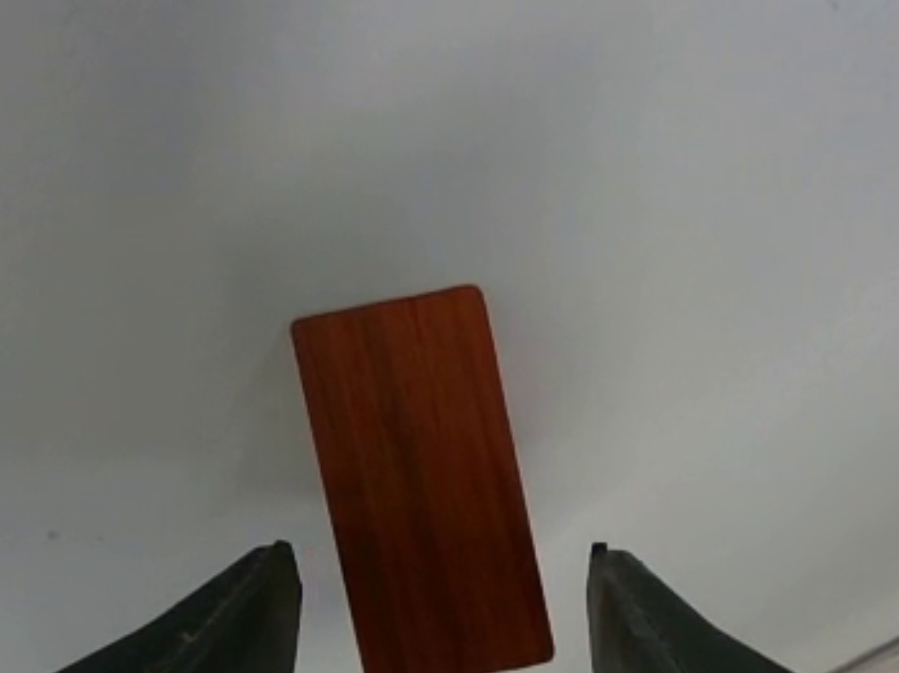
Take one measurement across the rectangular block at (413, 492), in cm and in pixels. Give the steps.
Actual size ~ 2.9 cm
Edge pixels: (329, 509), (518, 471)
Size in the image = sqrt((518 - 329)**2 + (509 - 471)**2) = 193 px
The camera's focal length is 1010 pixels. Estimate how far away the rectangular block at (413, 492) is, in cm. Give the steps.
Distance from the camera = focal length * actual size / size in the image = 1010 * 2.9 / 193 = 15.2 cm
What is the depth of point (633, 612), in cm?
11.0
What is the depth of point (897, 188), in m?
0.151
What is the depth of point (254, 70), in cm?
12.2
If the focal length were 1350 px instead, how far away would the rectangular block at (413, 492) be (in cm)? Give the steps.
Distance from the camera = focal length * actual size / size in the image = 1350 * 2.9 / 193 = 20.3 cm
